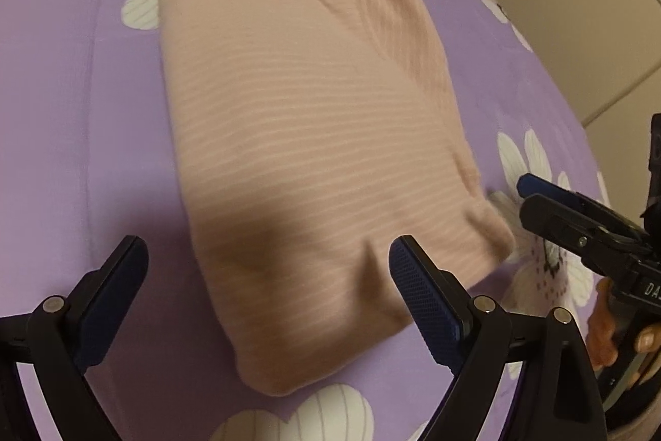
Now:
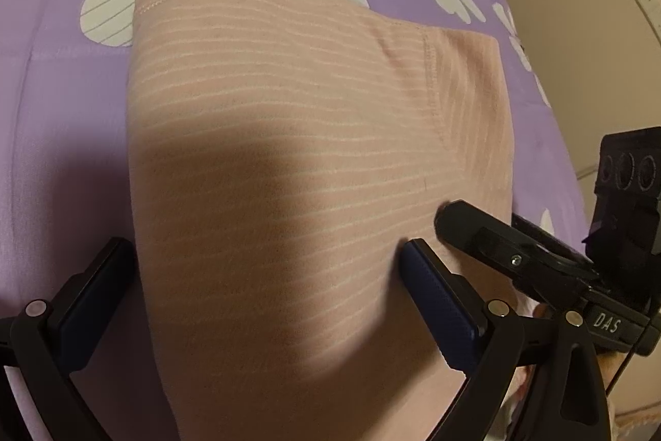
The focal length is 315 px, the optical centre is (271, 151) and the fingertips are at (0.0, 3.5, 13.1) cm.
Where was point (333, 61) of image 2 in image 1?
[285, 18]
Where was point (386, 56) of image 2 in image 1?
[326, 7]
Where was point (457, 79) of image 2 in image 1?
[384, 12]
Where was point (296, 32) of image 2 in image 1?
[256, 2]
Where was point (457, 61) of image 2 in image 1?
[382, 0]
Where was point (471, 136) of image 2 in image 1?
[403, 48]
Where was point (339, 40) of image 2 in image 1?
[287, 3]
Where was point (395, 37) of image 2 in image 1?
out of view
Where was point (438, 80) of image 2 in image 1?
[370, 16]
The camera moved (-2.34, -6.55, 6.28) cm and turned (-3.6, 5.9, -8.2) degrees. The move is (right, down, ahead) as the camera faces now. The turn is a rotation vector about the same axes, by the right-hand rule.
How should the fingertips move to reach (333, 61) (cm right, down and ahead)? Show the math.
In image 1: (285, 18)
Lens distortion: too large to triangulate
Depth ≈ 11.8 cm
Right of the camera ≈ 2.4 cm
Down from the camera ≈ -3.5 cm
Offset = (right, down, depth) - fingertips = (2.4, -3.5, 11.8) - (0.0, 3.5, 13.1) = (2.4, -7.0, -1.3) cm
Would closing now pinch that exact spot? no
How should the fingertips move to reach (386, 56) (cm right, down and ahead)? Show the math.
In image 1: (326, 7)
Lens distortion: large, but it mostly cancels out here
Corrected for the turn = (326, 7) rotated by (3.6, -5.9, 8.2) degrees = (316, -8)
Disparity in x = 316 - 386 = -70 px
Pixels from centre = 316 - 271 = 45 px
Depth = (focal length * move right - pixels from centre * move ahead) / disparity = (315 * (-2.34) - 45 * 6.28) / (-70) = (-737.1 - 282.6) / (-70) = -1019.7 / (-70) = 14.6 cm
Right of the camera ≈ 5.7 cm
Down from the camera ≈ -4.8 cm
Offset = (right, down, depth) - fingertips = (5.7, -4.8, 14.6) - (0.0, 3.5, 13.1) = (5.7, -8.3, 1.5) cm
Would closing now pinch that exact spot? no
